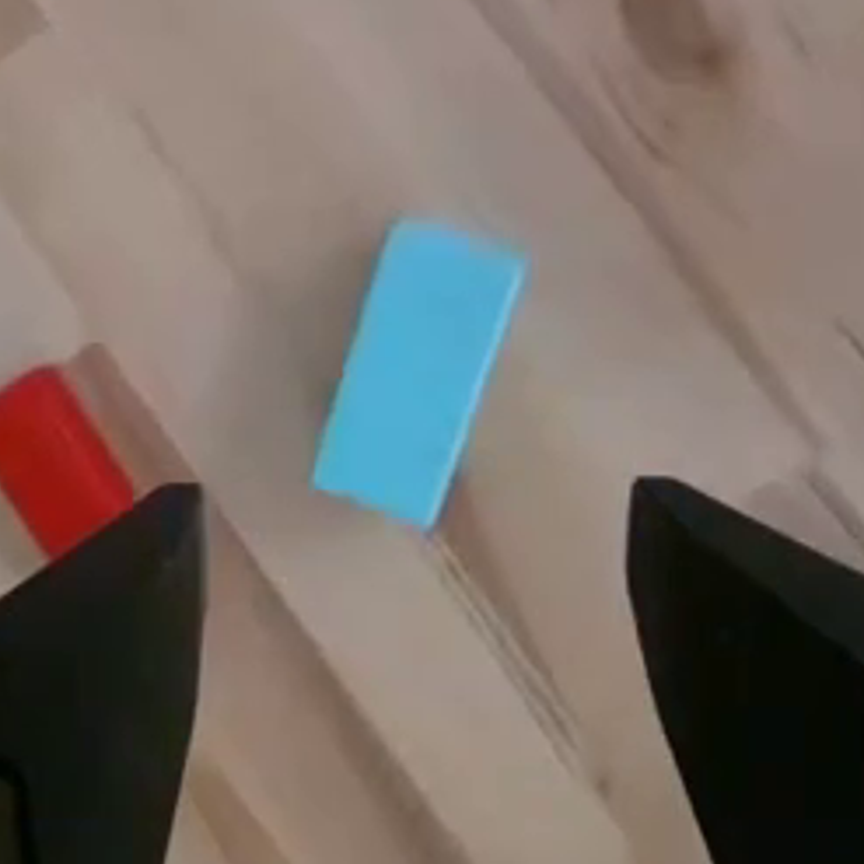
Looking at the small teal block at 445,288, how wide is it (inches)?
Best guess: 1.2 inches.

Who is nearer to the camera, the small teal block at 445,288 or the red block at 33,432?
It's the small teal block.

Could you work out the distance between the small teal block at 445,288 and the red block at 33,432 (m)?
Around 0.114 metres.

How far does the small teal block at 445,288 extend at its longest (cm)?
6.4 centimetres, roughly.

